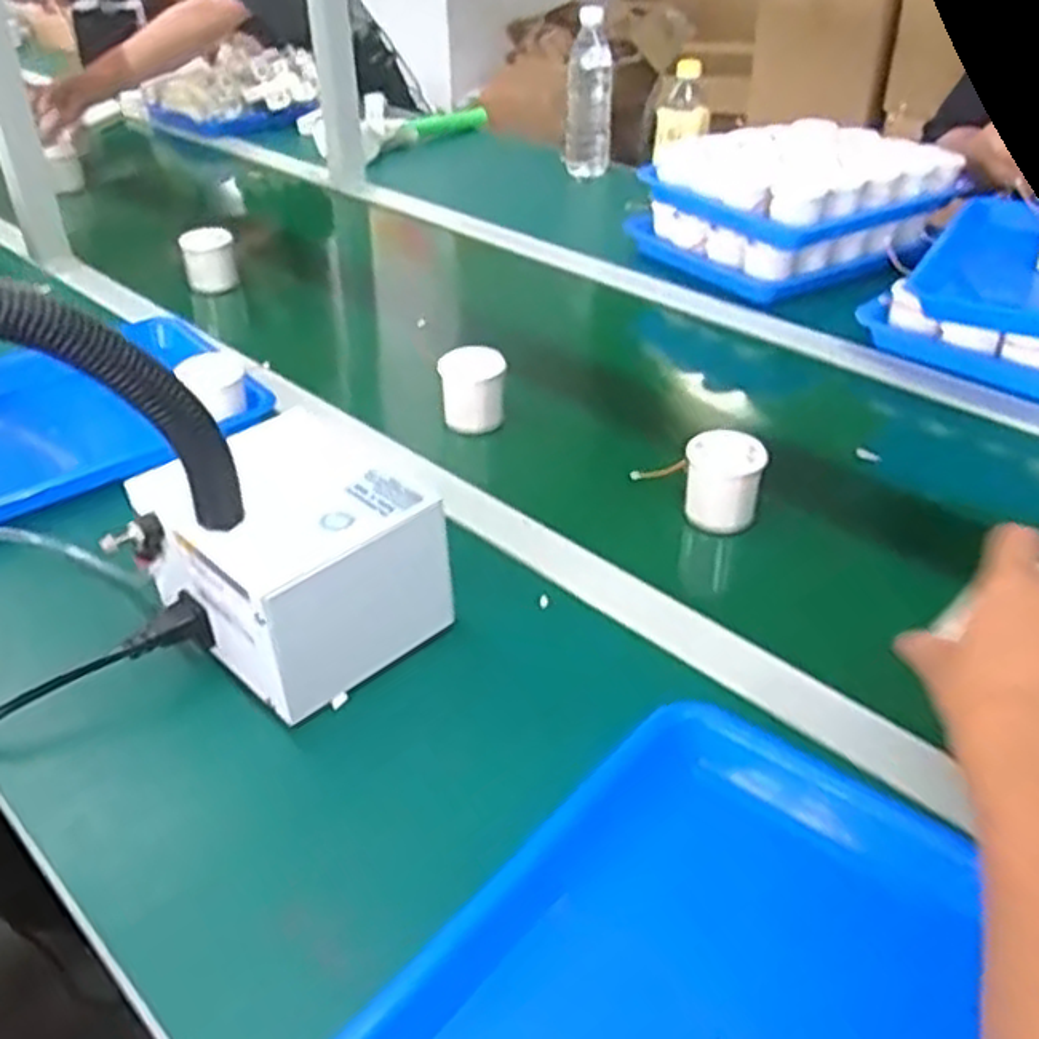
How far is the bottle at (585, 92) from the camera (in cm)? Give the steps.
Endpoints: (591, 4), (586, 179)
Actual size ≈ 25.9 cm
Apparent size = √((591 − 586)² + (179 − 4)²) = 175 px
Focal length ≈ 990 px
Distance = focal length × actual size ÷ apparent size = 990 × 25.9 ÷ 175 = 146.5 cm
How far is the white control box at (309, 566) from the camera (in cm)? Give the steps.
Endpoints: (164, 603), (430, 487)
Actual size ≈ 18.6 cm
Apparent size = √((430 − 164)² + (603 − 487)²) = 290 px
Distance = focal length × actual size ÷ apparent size = 990 × 18.6 ÷ 290 = 63.5 cm
